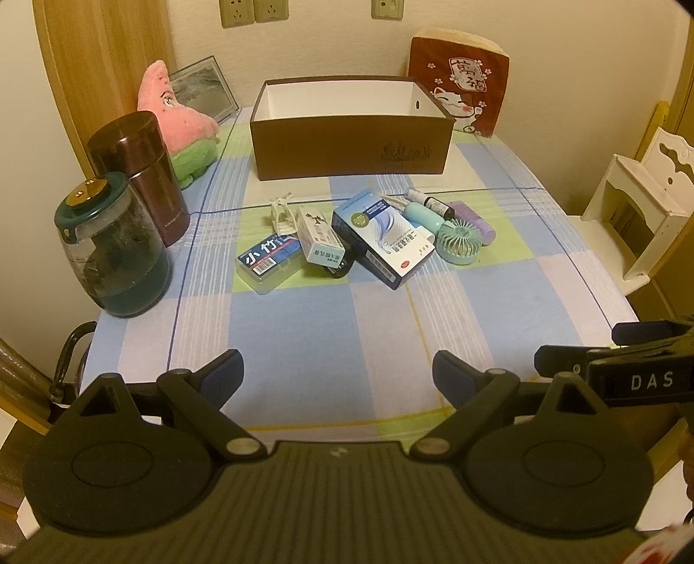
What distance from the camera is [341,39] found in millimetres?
677

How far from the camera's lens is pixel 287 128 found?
472 mm

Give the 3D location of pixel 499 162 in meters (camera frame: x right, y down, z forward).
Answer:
(0.351, -0.253, 0.617)

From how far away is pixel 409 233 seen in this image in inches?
15.31

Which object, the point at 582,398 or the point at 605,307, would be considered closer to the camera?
the point at 582,398

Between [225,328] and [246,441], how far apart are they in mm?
317

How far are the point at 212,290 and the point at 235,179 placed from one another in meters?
0.257

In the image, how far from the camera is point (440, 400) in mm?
304

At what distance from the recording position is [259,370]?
32.6cm

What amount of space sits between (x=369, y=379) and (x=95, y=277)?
0.322 metres

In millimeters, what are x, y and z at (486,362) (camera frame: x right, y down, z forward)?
(166, 96, 331)

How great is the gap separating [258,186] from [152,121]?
0.233m

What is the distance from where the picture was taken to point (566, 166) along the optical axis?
107.9 centimetres

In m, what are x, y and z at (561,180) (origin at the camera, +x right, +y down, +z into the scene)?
(0.983, -0.426, 1.136)

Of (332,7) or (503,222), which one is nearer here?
(503,222)

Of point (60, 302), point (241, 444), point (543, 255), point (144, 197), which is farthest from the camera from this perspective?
point (60, 302)

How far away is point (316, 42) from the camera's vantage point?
67.6 cm

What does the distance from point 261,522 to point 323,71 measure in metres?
0.919

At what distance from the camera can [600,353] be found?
11.5 centimetres

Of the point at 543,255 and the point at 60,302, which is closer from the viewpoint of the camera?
the point at 543,255

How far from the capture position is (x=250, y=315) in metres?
0.371

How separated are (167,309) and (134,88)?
42.7cm

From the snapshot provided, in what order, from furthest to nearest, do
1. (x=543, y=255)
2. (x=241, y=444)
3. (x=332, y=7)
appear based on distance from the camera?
1. (x=332, y=7)
2. (x=543, y=255)
3. (x=241, y=444)
